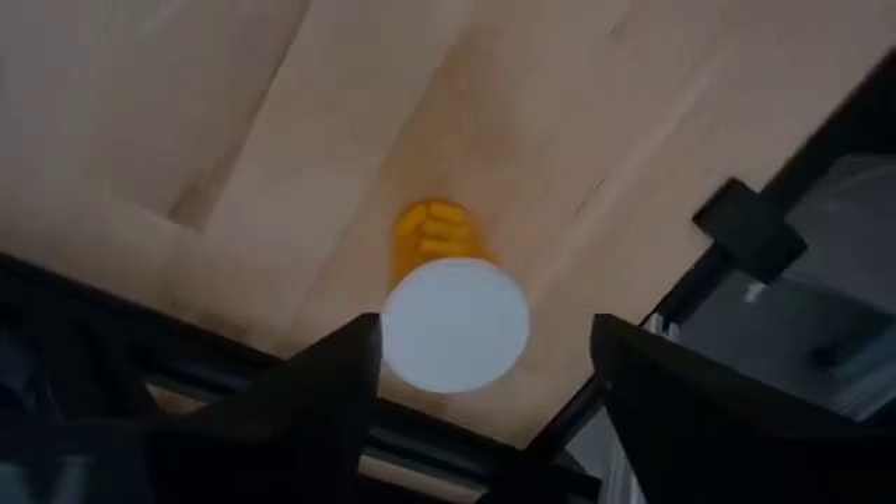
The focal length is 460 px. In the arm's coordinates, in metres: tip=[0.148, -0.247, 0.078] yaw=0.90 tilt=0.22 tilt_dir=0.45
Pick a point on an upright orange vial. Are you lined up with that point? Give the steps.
Upright orange vial: at (448, 311)
Going straight down, the gripper lands at: (471, 290)
Gap right in the picture ≈ -0.006 m
Gap up in the picture ≈ -0.006 m
Picture right, in the arm's axes = (cos(yaw), sin(yaw)) = (cos(0.90), sin(0.90)) = (0.622, 0.783)
Picture up, in the arm's axes = (-sin(yaw), cos(yaw)) = (-0.783, 0.622)
Move = gap right · picture right + gap up · picture up = -0.006 · (0.622, 0.783) + (-0.006) · (-0.783, 0.622) = (0.001, -0.008) m
New position = tip + move = (0.148, -0.247) + (0.001, -0.008) = (0.149, -0.255) m
Length of the move = √(0.001² + (-0.008)²) = 0.008 m
Lined up (within 0.02 m)? 0.008 < 0.02, so yes
